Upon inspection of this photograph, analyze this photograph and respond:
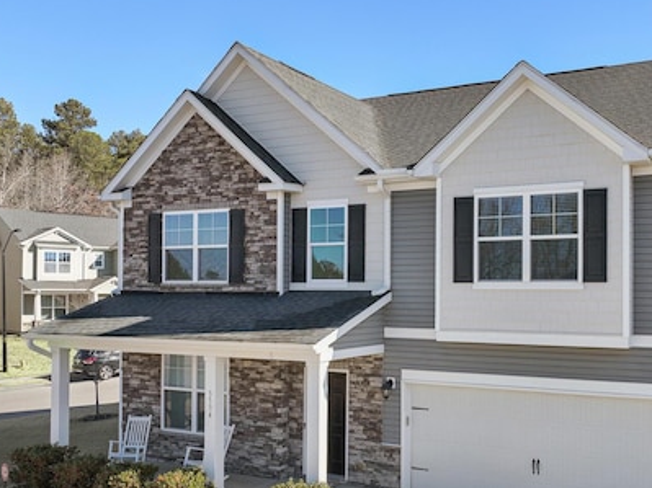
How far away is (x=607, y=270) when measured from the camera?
10.1 m

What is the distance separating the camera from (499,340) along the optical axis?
11.1m

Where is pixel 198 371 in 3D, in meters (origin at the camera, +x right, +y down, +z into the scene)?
(-2.78, 2.83, 14.59)

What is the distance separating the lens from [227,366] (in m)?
13.5

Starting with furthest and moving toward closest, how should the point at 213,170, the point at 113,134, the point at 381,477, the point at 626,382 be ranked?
the point at 113,134 → the point at 213,170 → the point at 381,477 → the point at 626,382

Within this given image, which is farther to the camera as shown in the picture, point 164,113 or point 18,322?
point 18,322

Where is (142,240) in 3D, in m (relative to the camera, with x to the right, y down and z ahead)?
(-4.26, -0.05, 15.92)

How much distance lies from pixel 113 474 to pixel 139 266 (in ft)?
19.0

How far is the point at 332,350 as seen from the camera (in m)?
11.1

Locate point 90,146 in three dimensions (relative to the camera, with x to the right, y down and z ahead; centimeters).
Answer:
(-2420, -1004, 7159)

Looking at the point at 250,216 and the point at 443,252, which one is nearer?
the point at 443,252

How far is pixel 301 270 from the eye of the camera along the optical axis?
14.0m

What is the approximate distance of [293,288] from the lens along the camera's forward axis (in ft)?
46.0

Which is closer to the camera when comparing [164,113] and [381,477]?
[381,477]

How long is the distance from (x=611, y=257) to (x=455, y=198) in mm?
2942

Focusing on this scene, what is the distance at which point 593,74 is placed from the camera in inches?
562

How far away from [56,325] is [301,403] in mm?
5723

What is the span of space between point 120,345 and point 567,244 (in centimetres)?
866

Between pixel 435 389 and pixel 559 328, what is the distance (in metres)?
2.79

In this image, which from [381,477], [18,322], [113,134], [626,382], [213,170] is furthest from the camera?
[113,134]

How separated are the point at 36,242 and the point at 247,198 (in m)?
32.0

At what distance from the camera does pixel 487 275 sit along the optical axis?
37.1ft

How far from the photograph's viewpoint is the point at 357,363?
1300cm
